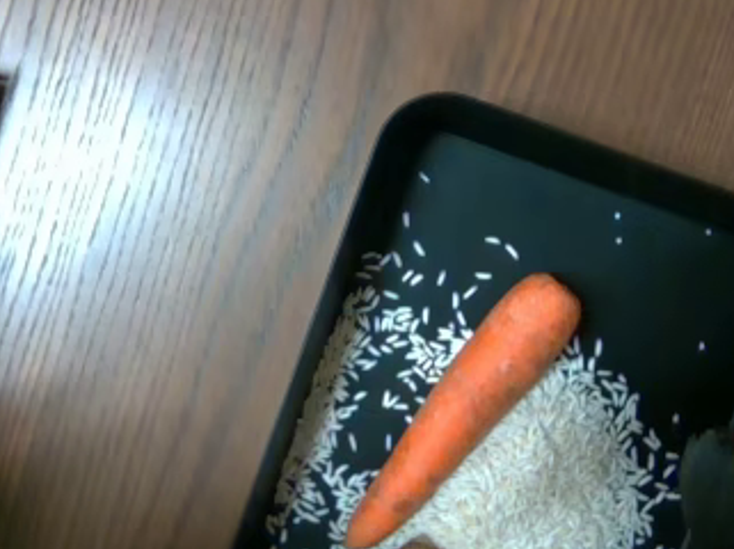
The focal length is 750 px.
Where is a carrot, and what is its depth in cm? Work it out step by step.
Location: (499, 367)
Opposite edges: (360, 548), (562, 285)
Size in pixels = √((562 − 360)² + (548 − 285)²) = 332 px
Actual size ≈ 13.4 cm
Distance = focal length × actual size / size in pixels = 750 × 13.4 / 332 = 30.3 cm
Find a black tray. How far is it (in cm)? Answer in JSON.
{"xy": [728, 289], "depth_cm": 29.8}
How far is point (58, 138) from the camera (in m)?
0.312
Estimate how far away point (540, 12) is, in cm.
30.2
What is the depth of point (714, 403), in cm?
30.0
